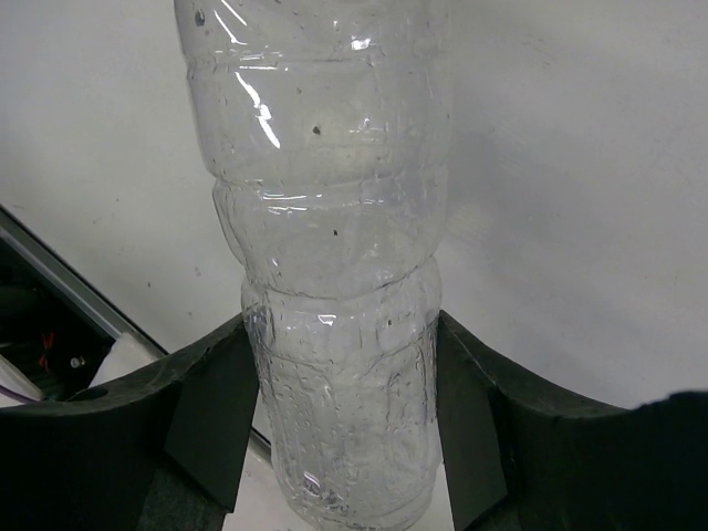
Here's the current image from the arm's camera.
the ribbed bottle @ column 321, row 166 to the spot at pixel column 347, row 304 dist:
3.9 centimeters.
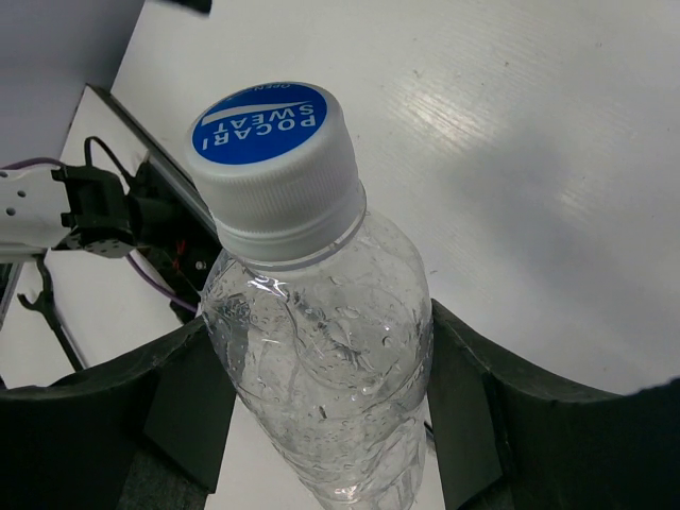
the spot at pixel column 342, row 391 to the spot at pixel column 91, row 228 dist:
38.4 centimeters.
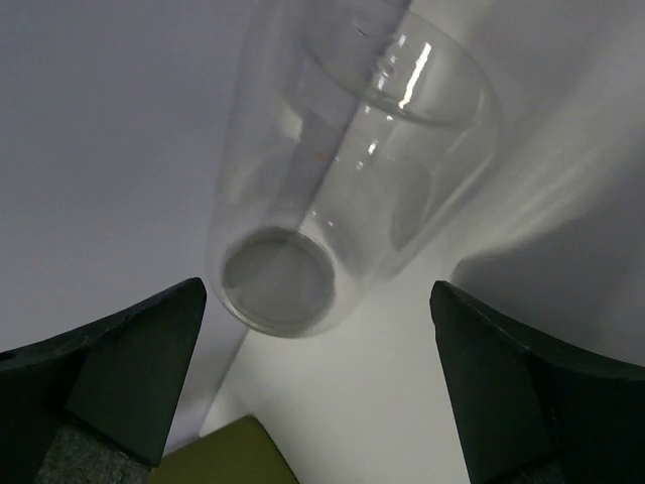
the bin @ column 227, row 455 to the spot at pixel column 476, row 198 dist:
36.2 centimeters.
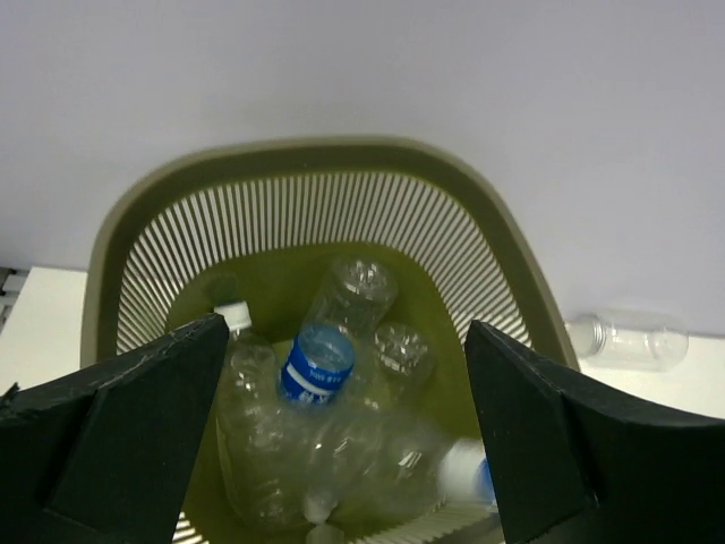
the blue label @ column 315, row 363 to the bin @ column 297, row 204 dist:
15.3 centimeters.
